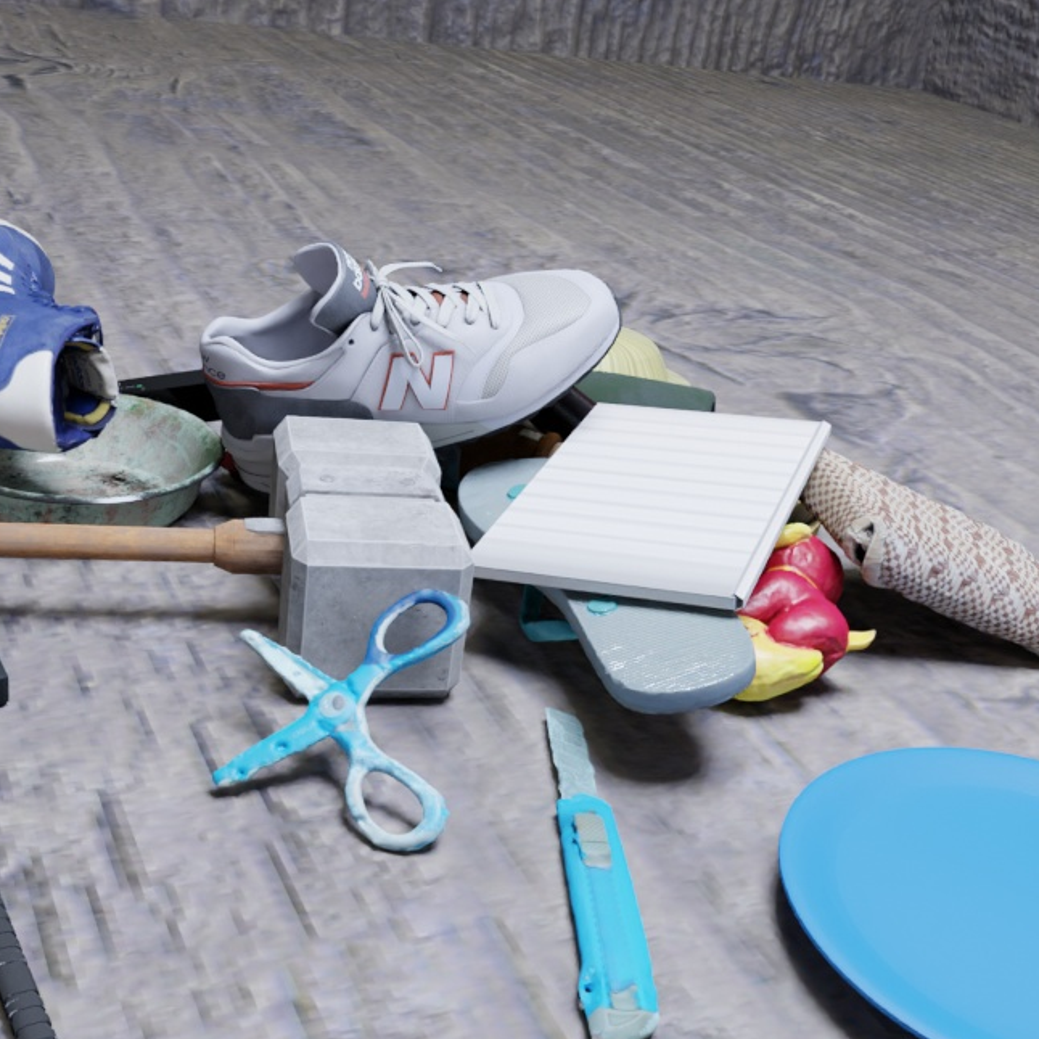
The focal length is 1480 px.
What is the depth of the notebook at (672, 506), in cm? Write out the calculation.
Opposite edges: (477, 576), (828, 425)
Real span across the view ≈ 20.5 cm
Span in the image = √((828 - 477)² + (576 - 425)²) = 382 px
Distance = focal length · real span / span in the image = 1480 · 20.5 / 382 = 79.4 cm
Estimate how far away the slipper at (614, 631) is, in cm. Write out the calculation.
Opposite edges: (460, 481), (729, 700)
Real span across the view ≈ 18.0 cm
Span in the image = √((729 - 460)² + (700 - 481)²) = 347 px
Distance = focal length · real span / span in the image = 1480 · 18.0 / 347 = 76.8 cm
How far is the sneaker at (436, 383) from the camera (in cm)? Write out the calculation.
Opposite edges: (210, 391), (609, 287)
Real span across the view ≈ 22.5 cm
Span in the image = √((609 - 210)² + (391 - 287)²) = 412 px
Distance = focal length · real span / span in the image = 1480 · 22.5 / 412 = 80.8 cm
